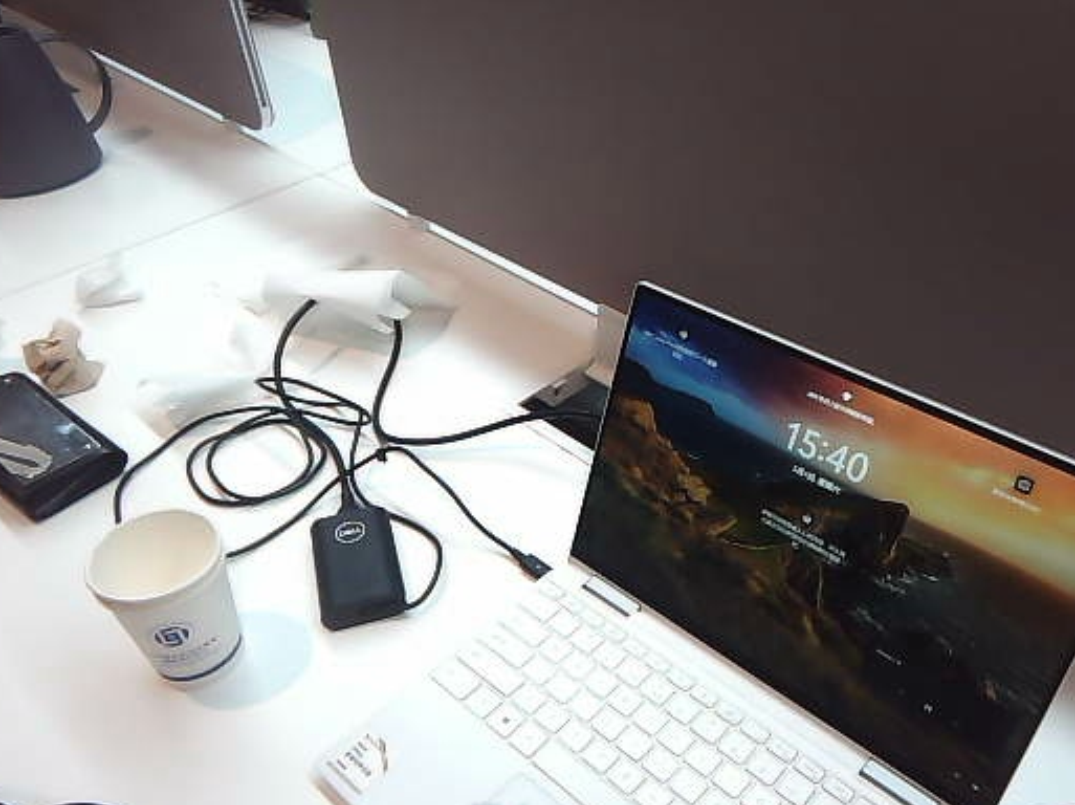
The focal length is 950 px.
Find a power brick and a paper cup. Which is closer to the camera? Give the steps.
Power brick: pixel (357, 562), depth: about 63.4 cm
Paper cup: pixel (164, 594), depth: about 52.4 cm
Depths: 52.4 < 63.4
Closer: paper cup
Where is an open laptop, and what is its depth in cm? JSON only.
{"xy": [824, 615], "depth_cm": 53.0}
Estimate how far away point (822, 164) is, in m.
0.61
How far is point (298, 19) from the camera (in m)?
1.62
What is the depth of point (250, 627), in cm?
62.3
